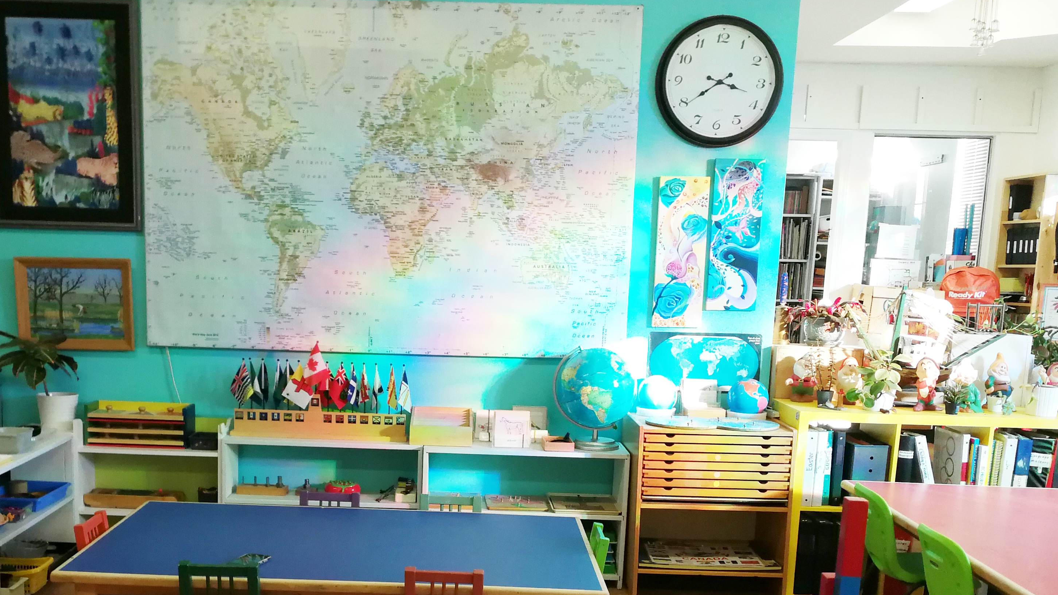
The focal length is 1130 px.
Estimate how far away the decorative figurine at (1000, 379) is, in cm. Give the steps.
Endpoints: (997, 354), (1002, 413)
Real size ≈ 24.0 cm
Apparent size = √((1002 - 997)² + (413 - 354)²) = 59 px
Distance from the camera = focal length · real size / apparent size = 1130 · 24.0 / 59 = 459.7 cm
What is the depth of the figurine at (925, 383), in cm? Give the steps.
Endpoints: (928, 356), (926, 409)
Real size ≈ 20.7 cm
Apparent size = √((928 - 926)² + (409 - 356)²) = 53 px
Distance from the camera = focal length · real size / apparent size = 1130 · 20.7 / 53 = 441.3 cm
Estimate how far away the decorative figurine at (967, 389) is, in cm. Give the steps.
Endpoints: (967, 360), (967, 409)
Real size ≈ 19.6 cm
Apparent size = 409 - 360 = 49 px
Distance from the camera = focal length · real size / apparent size = 1130 · 19.6 / 49 = 452.0 cm
